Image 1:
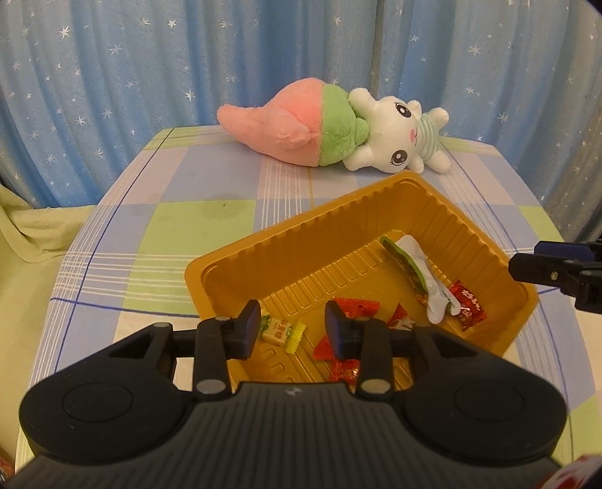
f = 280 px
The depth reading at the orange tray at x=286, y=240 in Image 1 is 25.7 cm.
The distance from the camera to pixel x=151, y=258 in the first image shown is 31.3 cm.
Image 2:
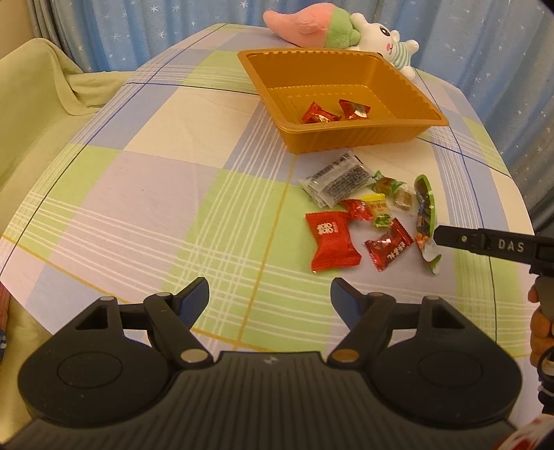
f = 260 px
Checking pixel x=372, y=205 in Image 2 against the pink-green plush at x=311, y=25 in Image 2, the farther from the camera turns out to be the pink-green plush at x=311, y=25 in Image 2.
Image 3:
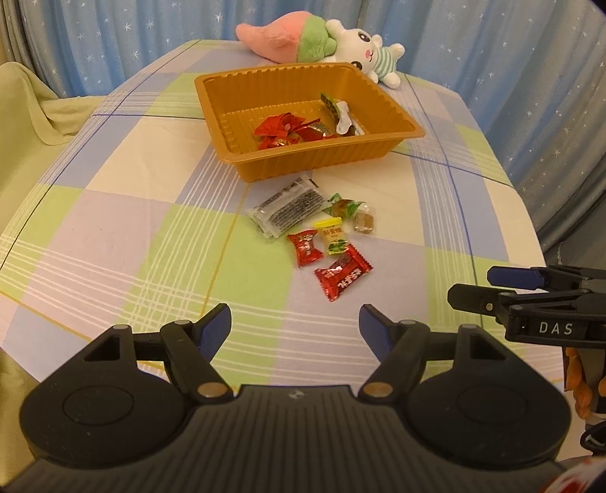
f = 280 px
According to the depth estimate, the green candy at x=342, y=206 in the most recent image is 30.8 cm from the camera.
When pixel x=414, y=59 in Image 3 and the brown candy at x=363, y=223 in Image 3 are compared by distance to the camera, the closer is the brown candy at x=363, y=223 in Image 3.
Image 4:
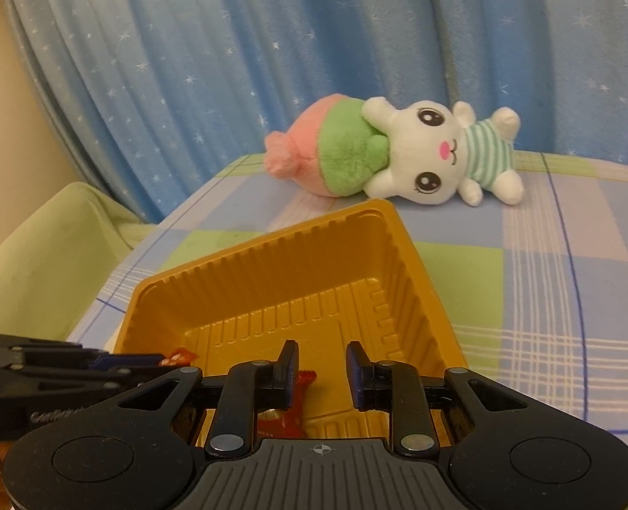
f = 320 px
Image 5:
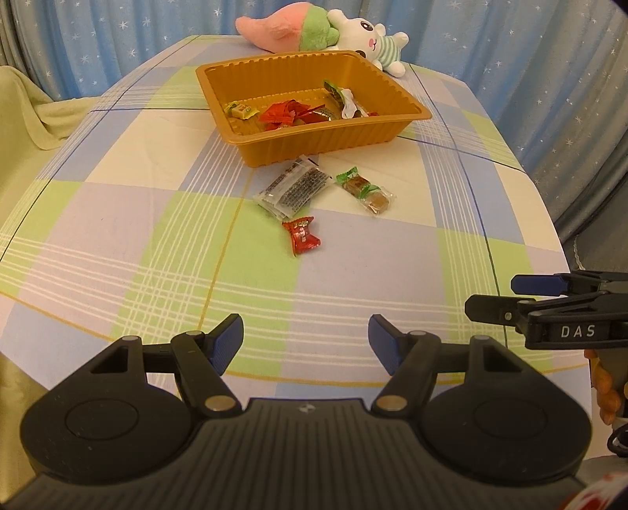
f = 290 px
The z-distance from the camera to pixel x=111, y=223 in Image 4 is 116.3 cm.
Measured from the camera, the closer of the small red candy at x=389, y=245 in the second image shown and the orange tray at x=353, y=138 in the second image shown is the small red candy.
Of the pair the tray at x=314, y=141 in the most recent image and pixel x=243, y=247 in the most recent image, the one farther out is the tray at x=314, y=141 in the most recent image.
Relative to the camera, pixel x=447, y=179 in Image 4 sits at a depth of 33.1 cm.
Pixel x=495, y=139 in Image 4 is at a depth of 31.6 cm.
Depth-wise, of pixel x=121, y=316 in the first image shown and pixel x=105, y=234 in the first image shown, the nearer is pixel x=121, y=316 in the first image shown.
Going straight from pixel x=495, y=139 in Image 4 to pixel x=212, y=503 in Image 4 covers 39.7 cm.
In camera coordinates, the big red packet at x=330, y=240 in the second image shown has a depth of 22.4 cm.
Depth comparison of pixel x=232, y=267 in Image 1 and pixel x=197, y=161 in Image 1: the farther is pixel x=197, y=161 in Image 1.
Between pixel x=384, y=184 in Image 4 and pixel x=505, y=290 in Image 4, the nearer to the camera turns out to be pixel x=505, y=290 in Image 4.
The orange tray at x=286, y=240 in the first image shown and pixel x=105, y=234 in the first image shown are 27.7 cm apart.
